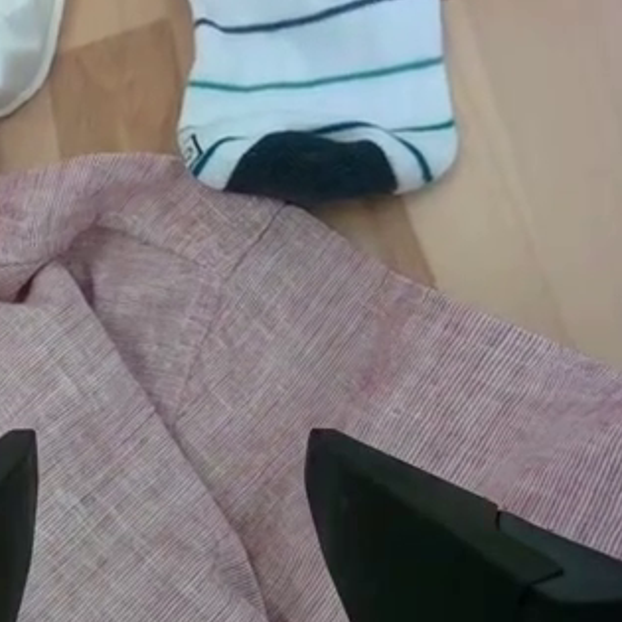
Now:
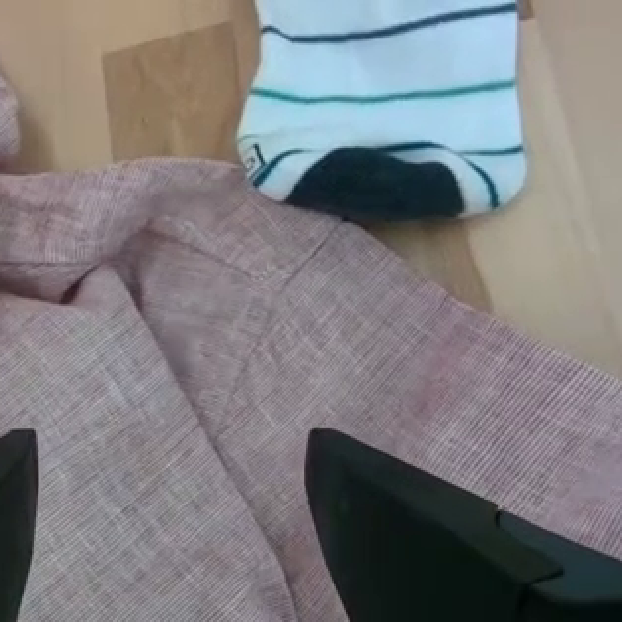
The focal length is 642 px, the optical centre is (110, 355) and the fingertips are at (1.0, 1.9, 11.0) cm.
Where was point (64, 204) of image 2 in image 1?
[9, 205]
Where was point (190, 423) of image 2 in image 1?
[146, 412]
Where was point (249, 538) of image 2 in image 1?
[208, 519]
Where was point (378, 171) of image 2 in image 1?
[310, 153]
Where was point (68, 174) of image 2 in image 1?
[12, 176]
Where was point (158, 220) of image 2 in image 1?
[106, 215]
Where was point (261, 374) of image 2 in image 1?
[214, 359]
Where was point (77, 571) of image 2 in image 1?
[39, 562]
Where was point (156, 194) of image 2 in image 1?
[98, 190]
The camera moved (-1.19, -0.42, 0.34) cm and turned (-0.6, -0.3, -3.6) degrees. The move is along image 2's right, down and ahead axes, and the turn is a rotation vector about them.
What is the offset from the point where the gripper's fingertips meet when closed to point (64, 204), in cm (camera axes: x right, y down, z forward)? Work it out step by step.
In image 1: (9, 205)
Lens distortion: small
With the camera's turn undone = (9, 205) rotated by (0.6, 0.3, 3.6) degrees = (22, 192)
Disparity in x = 22 - 64 = -42 px
Pixels from centre = 22 - 110 = -88 px
Depth = (focal length × move right - pixels from centre × move ahead) / disparity = (642 × (-1.19) - (-88) × 0.34) / (-42) = (-763.98 - (-29.92)) / (-42) = -734.06 / (-42) = 17.5 cm
Right of the camera = (x - centre x) × depth / focal length = (64 - 110) × 17.5 / 642 = -1.3 cm
Down from the camera = (y - centre y) × depth / focal length = (204 - 355) × 17.5 / 642 = -4.1 cm
Offset = (right, down, depth) - fingertips = (-1.3, -4.1, 17.5) - (1.0, 1.9, 11.0) = (-2.3, -6.0, 6.5) cm
If I closed now, would that point be between the fingertips? no
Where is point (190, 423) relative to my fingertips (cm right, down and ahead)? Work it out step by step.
In image 1: (146, 412)
Lens distortion: small
With the camera's turn undone = (146, 412) rotated by (0.6, 0.3, 3.6) degrees = (146, 408)
Disparity in x = 146 - 190 = -44 px
Pixels from centre = 146 - 110 = 36 px
Depth = (focal length × move right - pixels from centre × move ahead) / disparity = (642 × (-1.19) - 36 × 0.34) / (-44) = (-763.98 - 12.24) / (-44) = -776.22 / (-44) = 17.6 cm
Right of the camera = (x - centre x) × depth / focal length = (190 - 110) × 17.6 / 642 = 2.2 cm
Down from the camera = (y - centre y) × depth / focal length = (423 - 355) × 17.6 / 642 = 1.9 cm
Offset = (right, down, depth) - fingertips = (2.2, 1.9, 17.6) - (1.0, 1.9, 11.0) = (1.2, 0.0, 6.6) cm
If I closed now, would that point be between the fingertips? no
